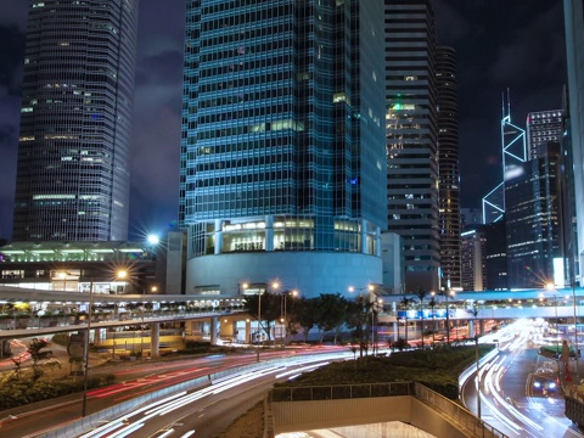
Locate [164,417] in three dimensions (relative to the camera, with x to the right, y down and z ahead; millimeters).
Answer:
(-7737, 12097, 38320)

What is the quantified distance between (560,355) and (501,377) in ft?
51.1

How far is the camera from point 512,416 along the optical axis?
124 ft

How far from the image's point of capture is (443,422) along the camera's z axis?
3353 centimetres

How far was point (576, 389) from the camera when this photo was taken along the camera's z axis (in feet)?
115

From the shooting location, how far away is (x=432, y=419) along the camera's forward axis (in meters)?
36.1

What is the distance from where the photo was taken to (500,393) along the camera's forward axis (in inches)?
1848

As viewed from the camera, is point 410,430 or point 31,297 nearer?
point 410,430

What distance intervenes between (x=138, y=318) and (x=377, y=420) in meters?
39.0

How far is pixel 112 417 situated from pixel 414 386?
18671 mm

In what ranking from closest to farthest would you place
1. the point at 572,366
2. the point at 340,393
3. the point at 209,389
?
the point at 340,393
the point at 209,389
the point at 572,366

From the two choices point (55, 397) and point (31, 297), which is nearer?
point (55, 397)

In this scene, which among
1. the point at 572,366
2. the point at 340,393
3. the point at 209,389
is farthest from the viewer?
the point at 572,366

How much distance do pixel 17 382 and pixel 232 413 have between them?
1594cm

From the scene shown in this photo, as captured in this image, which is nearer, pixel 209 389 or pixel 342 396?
pixel 342 396

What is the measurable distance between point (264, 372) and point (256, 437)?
3140 cm

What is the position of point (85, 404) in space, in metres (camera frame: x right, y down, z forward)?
(-12.59, 11.32, 38.39)

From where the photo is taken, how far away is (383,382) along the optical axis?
133 ft

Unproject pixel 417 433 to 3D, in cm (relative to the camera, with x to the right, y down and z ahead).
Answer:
(855, 1459, 4301)

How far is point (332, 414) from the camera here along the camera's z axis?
39.4 metres

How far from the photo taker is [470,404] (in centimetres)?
4227

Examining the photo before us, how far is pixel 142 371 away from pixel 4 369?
13.2 meters

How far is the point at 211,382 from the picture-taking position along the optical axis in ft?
174
